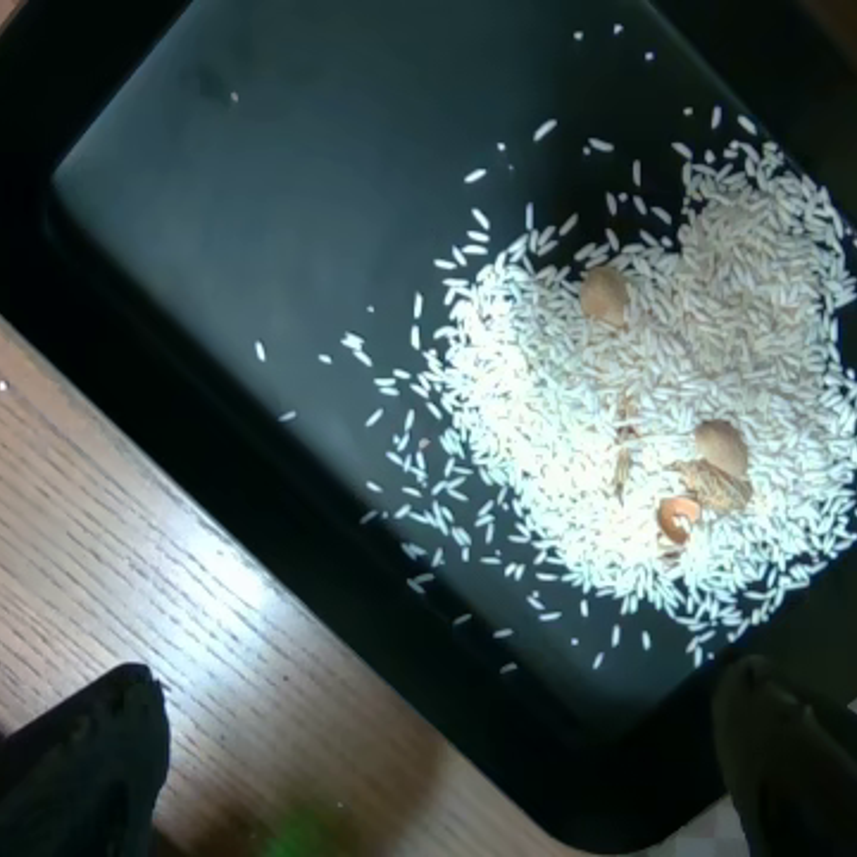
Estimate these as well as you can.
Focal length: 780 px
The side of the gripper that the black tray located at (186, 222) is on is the left.
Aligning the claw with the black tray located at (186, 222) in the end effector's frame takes 3 in to the left and 1 in up.
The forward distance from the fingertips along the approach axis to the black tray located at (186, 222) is 6 in.
